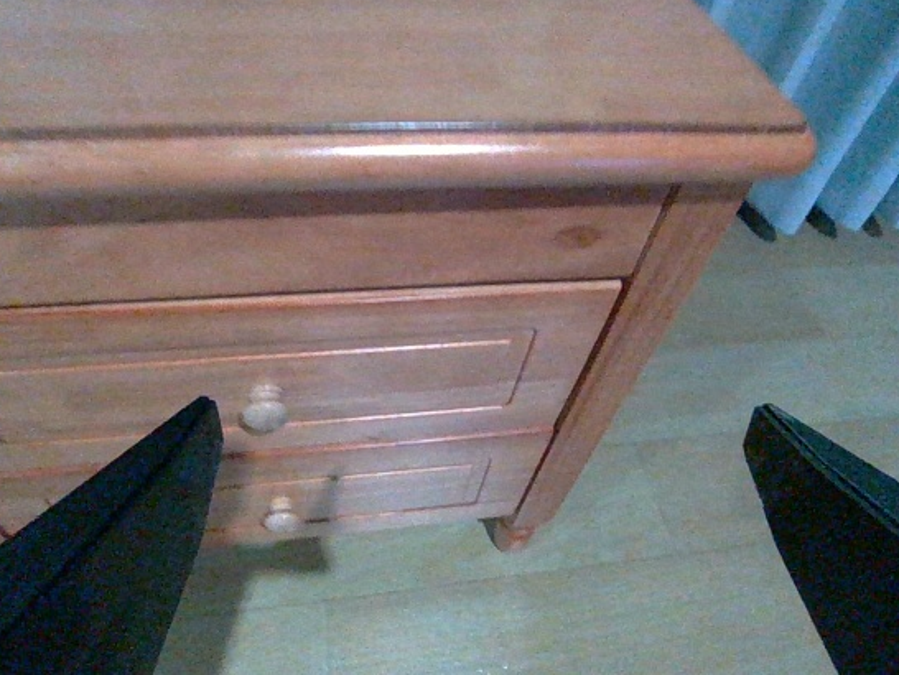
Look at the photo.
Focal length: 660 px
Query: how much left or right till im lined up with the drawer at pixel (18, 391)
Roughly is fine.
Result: 21 cm to the left.
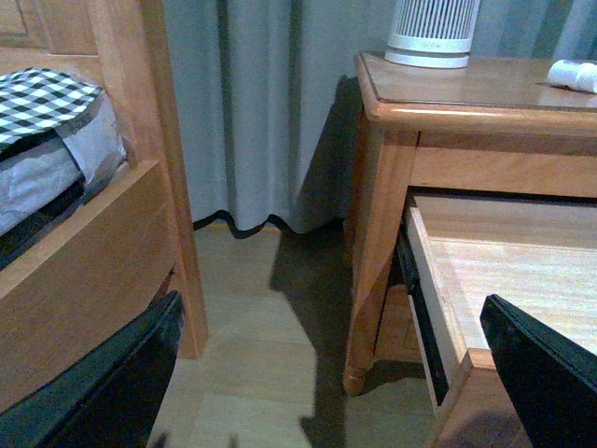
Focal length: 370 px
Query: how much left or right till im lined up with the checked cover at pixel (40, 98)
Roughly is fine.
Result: 26 cm to the left.
